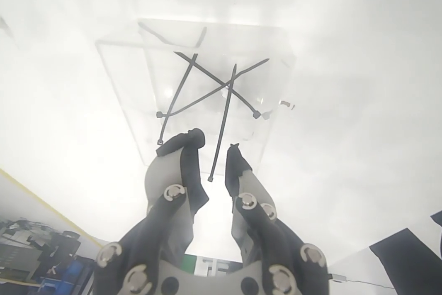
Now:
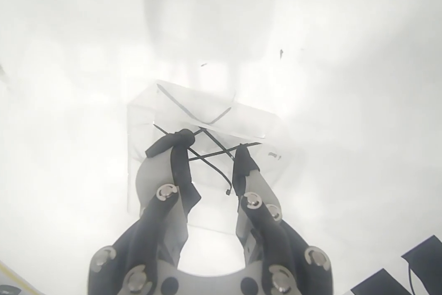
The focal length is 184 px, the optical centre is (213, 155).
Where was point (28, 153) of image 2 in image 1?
[49, 110]
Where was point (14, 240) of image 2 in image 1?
[58, 191]
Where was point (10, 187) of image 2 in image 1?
[43, 144]
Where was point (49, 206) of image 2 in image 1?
[77, 160]
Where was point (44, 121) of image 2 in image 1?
[53, 76]
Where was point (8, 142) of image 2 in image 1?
[30, 100]
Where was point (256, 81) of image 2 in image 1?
[261, 6]
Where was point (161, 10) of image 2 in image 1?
out of view
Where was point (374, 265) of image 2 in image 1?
[396, 223]
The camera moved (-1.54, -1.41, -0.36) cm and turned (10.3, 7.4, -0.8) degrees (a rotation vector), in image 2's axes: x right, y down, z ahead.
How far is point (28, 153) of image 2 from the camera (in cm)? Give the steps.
In image 1: (49, 110)
Lens distortion: small
Corrected for the turn = (49, 110) rotated by (-10.3, -7.4, 0.8) degrees = (7, 138)
Parallax in x = 7 - 28 = -21 px
Pixels from centre = 7 - 213 = -206 px
Depth = (focal length * move right - pixels from centre * move ahead) / parallax = (184 * (-1.54) - (-206) * (-0.36)) / (-21) = (-283.36 - 74.16) / (-21) = -357.52 / (-21) = 17.0 cm
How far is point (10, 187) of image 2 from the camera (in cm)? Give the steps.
In image 1: (43, 144)
Lens distortion: small
Corrected for the turn = (43, 144) rotated by (-10.3, -7.4, 0.8) degrees = (-8, 175)
Parallax in x = -8 - 10 = -18 px
Pixels from centre = -8 - 213 = -221 px
Depth = (focal length * move right - pixels from centre * move ahead) / parallax = (184 * (-1.54) - (-221) * (-0.36)) / (-18) = (-283.36 - 79.56) / (-18) = -362.92 / (-18) = 20.2 cm
